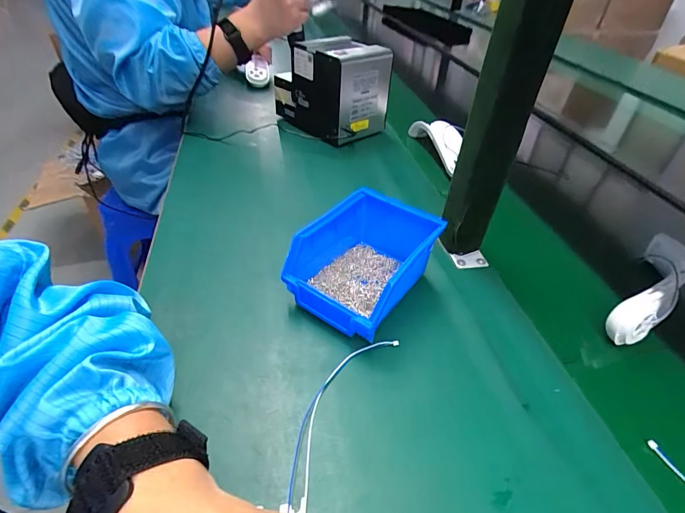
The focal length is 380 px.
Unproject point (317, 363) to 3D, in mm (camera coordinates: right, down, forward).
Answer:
(-22, 94, 337)

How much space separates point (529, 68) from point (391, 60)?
1.237 feet

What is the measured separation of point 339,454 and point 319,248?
19.4cm

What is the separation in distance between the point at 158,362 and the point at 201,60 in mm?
543

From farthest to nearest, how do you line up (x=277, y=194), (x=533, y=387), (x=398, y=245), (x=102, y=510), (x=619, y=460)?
(x=277, y=194), (x=398, y=245), (x=533, y=387), (x=619, y=460), (x=102, y=510)

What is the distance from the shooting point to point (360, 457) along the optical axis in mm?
281

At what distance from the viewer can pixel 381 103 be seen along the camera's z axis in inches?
28.63

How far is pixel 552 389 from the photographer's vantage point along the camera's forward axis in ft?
1.081

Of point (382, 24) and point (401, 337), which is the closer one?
point (401, 337)

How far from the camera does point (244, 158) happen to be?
2.076 ft

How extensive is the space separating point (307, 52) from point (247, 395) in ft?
1.800

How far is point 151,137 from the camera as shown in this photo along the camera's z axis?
2.626ft

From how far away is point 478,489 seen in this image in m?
0.267

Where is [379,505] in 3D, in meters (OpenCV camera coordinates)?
(0.025, 0.169, 0.258)

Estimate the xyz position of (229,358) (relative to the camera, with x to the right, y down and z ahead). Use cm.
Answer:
(-9.8, 8.9, 33.7)

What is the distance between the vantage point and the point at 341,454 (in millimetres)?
282

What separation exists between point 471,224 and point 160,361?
35.3cm

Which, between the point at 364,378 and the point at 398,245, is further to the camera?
the point at 398,245

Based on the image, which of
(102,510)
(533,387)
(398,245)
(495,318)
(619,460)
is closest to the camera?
(102,510)

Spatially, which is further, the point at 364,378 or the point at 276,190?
the point at 276,190

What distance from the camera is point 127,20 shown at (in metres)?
0.586

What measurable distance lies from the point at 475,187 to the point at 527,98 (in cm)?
10.3

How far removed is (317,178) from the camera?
62.0 cm
